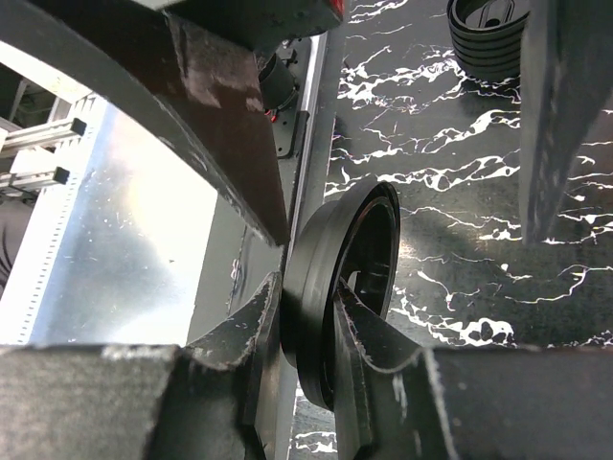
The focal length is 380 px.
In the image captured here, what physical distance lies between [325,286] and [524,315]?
0.292 metres

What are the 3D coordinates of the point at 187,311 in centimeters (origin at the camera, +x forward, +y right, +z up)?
(48.8, -16.0, -10.1)

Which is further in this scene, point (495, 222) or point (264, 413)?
point (495, 222)

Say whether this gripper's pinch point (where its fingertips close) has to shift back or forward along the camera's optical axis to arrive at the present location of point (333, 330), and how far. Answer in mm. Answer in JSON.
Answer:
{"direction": "back", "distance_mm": 35}

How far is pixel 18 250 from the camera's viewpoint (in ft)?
2.437

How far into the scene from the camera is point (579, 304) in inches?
12.35

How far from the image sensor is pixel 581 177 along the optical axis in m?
0.342

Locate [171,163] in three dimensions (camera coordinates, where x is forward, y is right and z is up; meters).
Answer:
(0.594, -0.220, 0.112)

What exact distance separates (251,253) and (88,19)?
0.397 metres

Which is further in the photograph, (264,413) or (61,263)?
(61,263)

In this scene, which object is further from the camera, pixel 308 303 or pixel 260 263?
pixel 260 263

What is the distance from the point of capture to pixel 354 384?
2.91 inches

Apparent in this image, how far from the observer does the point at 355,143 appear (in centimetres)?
46.1

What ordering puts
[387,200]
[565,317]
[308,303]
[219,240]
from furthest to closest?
[219,240] > [565,317] > [387,200] > [308,303]

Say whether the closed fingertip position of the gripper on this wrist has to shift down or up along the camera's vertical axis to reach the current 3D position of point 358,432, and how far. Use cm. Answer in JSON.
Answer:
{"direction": "down", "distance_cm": 1.8}

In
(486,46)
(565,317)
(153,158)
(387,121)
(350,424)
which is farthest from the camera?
(153,158)

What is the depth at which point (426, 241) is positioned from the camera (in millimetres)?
386

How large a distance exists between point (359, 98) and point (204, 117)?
0.401 meters

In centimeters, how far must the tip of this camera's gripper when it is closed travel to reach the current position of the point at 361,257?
4.9

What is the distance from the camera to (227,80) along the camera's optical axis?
126 mm

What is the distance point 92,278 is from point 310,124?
1.379ft

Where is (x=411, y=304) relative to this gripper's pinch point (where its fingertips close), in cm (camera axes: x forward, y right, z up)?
(22.4, 10.2, -5.1)

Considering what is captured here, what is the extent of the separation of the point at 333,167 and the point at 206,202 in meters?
0.193

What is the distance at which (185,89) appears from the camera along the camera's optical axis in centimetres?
10.8

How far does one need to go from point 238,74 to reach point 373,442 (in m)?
0.120

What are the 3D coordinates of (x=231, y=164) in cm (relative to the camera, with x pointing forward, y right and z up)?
(12.6, -2.7, 2.3)

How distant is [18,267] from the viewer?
69.6 centimetres
